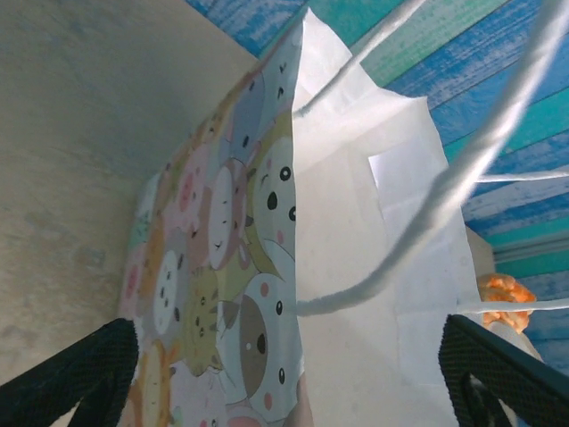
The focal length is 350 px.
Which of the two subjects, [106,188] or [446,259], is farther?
[106,188]

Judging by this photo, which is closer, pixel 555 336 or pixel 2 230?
pixel 2 230

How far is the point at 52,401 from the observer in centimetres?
6.3

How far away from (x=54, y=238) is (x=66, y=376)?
0.940 ft

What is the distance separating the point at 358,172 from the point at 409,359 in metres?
0.134

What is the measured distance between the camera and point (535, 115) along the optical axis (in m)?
0.584

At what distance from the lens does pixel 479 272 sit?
0.837 m

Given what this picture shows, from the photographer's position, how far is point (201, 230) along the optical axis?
0.189 meters

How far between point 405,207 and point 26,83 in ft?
1.176

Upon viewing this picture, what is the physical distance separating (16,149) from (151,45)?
20.8 centimetres

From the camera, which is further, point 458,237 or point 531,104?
point 531,104

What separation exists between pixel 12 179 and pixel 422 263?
33.6 cm

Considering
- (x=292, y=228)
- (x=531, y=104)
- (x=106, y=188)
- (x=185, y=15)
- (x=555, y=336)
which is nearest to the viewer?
(x=292, y=228)

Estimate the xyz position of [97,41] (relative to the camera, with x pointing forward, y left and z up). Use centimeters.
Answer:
(38.4, 20.7, 19.1)

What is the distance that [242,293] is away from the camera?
139mm

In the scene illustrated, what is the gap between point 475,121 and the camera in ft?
2.019

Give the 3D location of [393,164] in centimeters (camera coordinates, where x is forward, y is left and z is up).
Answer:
(24.4, -7.7, 3.4)

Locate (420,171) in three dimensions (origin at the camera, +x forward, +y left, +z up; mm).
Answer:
(229, -90, 27)

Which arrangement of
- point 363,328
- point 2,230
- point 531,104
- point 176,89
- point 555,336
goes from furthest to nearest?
point 555,336 → point 531,104 → point 176,89 → point 2,230 → point 363,328

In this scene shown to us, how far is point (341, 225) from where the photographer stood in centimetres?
27.9

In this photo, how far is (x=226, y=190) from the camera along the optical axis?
17.3 cm

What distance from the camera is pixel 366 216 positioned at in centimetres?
26.3

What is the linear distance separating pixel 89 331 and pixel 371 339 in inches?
9.41
